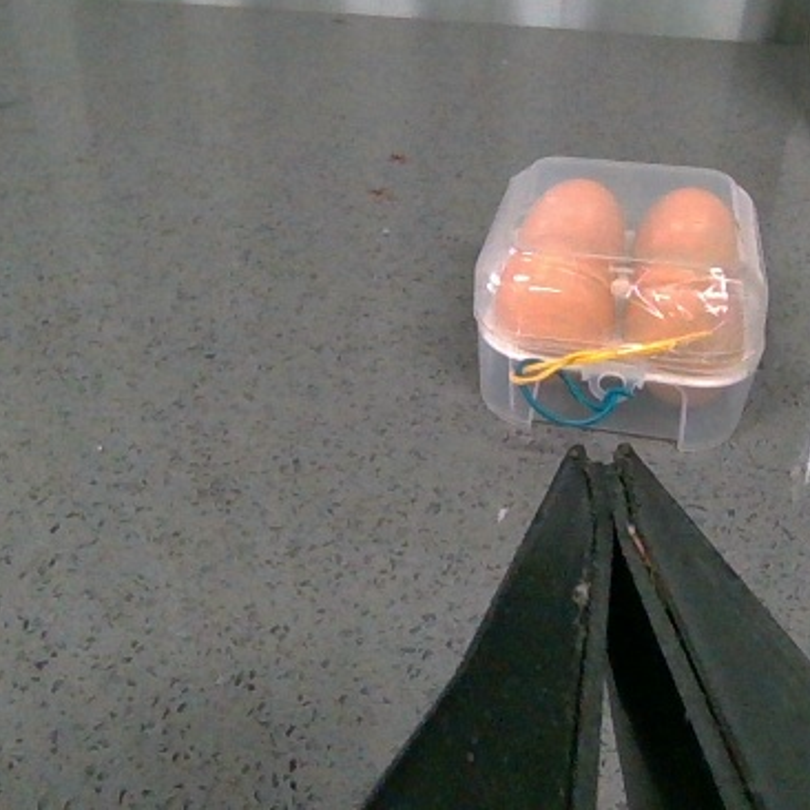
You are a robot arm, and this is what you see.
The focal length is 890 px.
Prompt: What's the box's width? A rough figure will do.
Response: 4 in

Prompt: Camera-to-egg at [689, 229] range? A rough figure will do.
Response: 13 in

